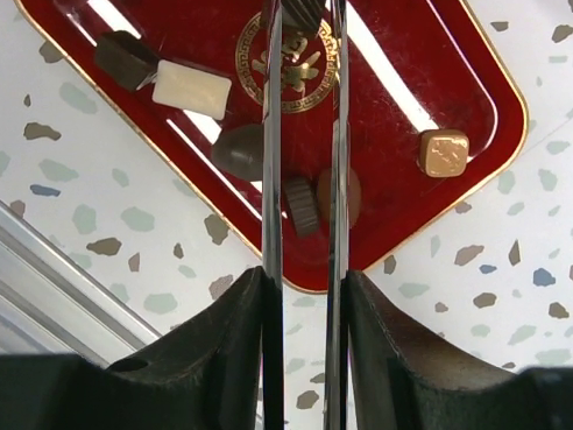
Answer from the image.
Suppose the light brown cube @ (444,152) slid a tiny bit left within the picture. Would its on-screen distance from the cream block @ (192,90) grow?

no

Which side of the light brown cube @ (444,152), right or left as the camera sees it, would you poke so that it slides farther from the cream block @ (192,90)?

left

